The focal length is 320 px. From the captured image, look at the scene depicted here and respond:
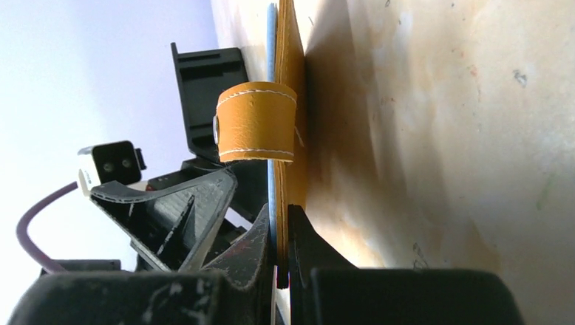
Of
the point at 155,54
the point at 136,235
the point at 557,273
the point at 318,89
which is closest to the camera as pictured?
the point at 557,273

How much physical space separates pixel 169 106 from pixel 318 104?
0.624 m

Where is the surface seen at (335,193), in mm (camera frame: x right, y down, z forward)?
(25, 17, 167)

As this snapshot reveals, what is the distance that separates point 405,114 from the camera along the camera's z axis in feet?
0.310

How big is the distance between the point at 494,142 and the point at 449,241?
3.3 centimetres

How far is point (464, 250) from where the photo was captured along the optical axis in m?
0.081

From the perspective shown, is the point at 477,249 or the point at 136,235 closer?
the point at 477,249

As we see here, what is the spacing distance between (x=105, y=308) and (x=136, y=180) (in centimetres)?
30.0

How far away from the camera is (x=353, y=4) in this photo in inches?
4.39

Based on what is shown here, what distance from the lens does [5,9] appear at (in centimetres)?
62.1

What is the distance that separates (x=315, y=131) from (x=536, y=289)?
13.0 centimetres

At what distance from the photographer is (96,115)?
686mm

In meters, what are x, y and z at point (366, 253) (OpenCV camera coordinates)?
(0.036, 0.041, 0.144)

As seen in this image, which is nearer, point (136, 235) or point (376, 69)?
point (376, 69)

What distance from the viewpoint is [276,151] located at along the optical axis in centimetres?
9.4

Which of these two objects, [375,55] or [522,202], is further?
[375,55]

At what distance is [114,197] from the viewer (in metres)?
0.233

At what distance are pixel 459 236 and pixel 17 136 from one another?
2.734 feet

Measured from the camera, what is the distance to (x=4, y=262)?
68.9 cm

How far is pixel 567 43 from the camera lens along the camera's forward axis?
49 mm

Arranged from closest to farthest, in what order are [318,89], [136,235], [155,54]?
[318,89]
[136,235]
[155,54]

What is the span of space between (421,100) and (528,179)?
1.35 inches

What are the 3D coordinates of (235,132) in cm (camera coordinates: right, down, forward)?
(-1.5, -0.9, 9.4)
